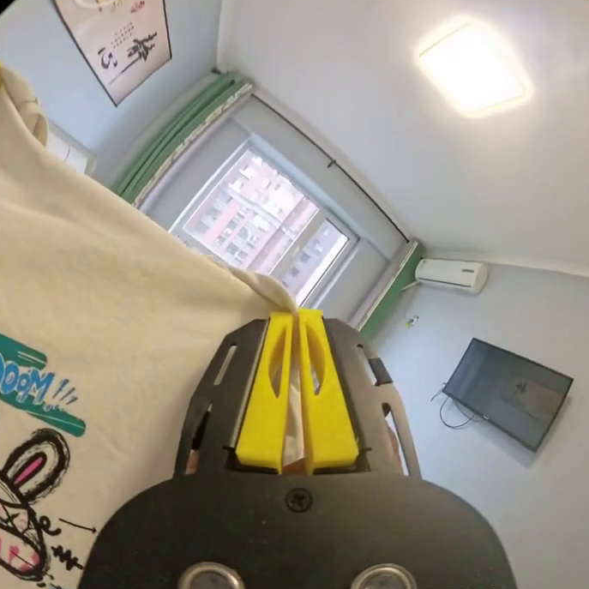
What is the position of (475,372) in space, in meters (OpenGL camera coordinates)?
(1.565, -0.641, -1.643)

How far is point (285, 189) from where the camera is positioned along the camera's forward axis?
274.3 centimetres

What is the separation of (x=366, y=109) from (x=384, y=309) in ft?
7.618

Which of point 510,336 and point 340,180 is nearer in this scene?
point 510,336

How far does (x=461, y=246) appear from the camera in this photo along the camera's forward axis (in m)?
2.349

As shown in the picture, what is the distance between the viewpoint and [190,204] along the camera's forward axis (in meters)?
2.436

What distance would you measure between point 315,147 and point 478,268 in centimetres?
222.5

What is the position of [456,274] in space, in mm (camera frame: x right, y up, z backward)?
(1781, 250, -2294)

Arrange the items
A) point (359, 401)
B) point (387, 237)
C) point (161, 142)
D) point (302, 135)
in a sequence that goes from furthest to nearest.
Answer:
point (387, 237), point (302, 135), point (161, 142), point (359, 401)

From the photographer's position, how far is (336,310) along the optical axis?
3.101m

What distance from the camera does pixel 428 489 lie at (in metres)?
0.040

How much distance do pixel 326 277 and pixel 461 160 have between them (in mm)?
2043

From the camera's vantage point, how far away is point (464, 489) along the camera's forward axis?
1.178 meters

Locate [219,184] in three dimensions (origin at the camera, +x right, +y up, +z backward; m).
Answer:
(-0.854, 1.254, -2.522)

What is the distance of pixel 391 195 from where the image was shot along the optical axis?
2.504m

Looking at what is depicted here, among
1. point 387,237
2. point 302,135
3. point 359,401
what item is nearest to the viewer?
point 359,401

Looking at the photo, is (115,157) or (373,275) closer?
(115,157)

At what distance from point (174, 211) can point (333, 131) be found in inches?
73.39

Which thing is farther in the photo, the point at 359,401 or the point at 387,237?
the point at 387,237

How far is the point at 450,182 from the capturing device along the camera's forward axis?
1727 mm

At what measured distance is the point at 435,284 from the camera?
2.605m

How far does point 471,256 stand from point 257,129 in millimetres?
2809

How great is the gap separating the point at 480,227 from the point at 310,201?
193.1cm
